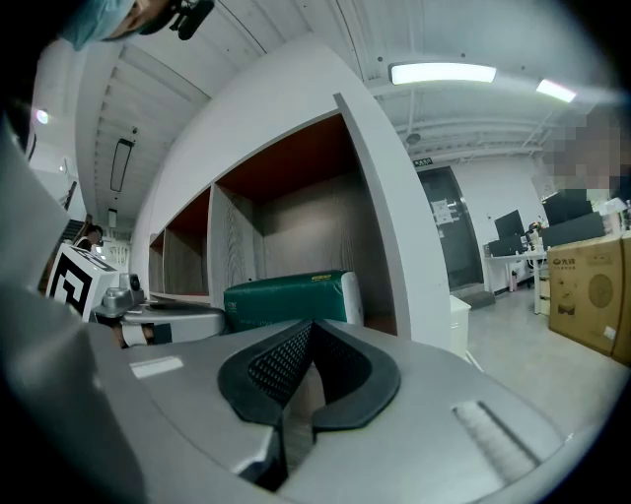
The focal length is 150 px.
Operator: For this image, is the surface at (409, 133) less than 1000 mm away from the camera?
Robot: no
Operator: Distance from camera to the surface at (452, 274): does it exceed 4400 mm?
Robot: no
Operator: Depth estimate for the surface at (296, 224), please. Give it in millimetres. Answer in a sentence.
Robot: The distance from the camera to the surface at (296, 224) is 312 mm.
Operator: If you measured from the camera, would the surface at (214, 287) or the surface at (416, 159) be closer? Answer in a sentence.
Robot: Of the surface at (214, 287) and the surface at (416, 159), nearest the camera position is the surface at (214, 287).
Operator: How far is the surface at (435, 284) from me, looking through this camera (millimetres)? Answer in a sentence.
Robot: Looking through the camera, the surface at (435, 284) is about 197 mm away.
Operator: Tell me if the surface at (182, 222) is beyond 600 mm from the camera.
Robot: no
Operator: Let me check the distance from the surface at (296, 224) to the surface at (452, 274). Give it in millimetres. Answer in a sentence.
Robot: The distance of the surface at (296, 224) from the surface at (452, 274) is about 2854 mm.
